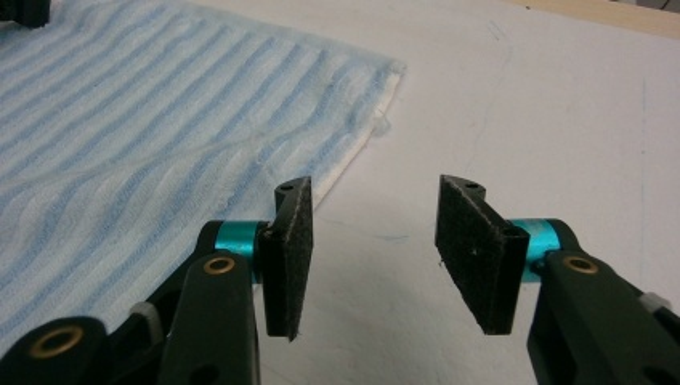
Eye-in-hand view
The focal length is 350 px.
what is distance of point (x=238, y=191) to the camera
15.7 cm.
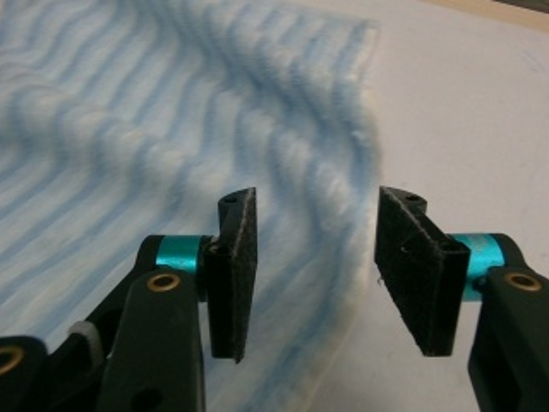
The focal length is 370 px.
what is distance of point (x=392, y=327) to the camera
12.3 cm.
